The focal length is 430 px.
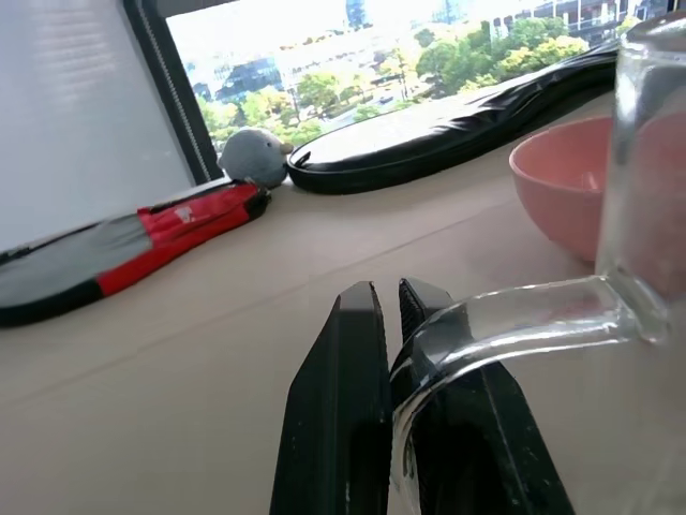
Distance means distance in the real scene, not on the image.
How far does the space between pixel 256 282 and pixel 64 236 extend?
0.922 ft

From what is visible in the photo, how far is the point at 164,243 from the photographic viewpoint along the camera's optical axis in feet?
1.189

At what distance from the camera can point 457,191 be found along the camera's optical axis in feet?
1.129

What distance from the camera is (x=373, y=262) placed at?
26.9 centimetres

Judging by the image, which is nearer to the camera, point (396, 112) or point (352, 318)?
point (352, 318)

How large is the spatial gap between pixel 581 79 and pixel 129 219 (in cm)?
50.6

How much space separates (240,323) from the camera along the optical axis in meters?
0.241

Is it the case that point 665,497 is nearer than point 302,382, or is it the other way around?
point 302,382

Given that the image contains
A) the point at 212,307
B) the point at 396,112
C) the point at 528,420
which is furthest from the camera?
the point at 396,112

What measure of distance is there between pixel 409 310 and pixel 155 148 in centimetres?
74.6

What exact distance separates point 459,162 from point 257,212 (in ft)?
0.649

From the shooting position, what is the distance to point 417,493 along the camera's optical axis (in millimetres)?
69

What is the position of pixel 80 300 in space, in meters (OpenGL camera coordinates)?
(-0.199, -0.030, -0.316)

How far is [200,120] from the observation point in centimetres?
72.7

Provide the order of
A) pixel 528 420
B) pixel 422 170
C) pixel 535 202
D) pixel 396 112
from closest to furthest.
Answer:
pixel 528 420 → pixel 535 202 → pixel 422 170 → pixel 396 112

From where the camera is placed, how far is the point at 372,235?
30.7 centimetres

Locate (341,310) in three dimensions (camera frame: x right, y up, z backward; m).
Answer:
(-0.001, -0.009, -0.079)

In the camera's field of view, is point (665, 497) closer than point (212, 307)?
Yes

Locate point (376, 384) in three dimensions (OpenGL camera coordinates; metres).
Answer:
(0.004, -0.018, -0.063)

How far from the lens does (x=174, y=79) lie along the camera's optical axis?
2.269 ft

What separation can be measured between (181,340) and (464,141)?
1.010 ft

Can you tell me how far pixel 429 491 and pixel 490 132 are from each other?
40.3 centimetres

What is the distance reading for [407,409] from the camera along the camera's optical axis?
0.068 metres
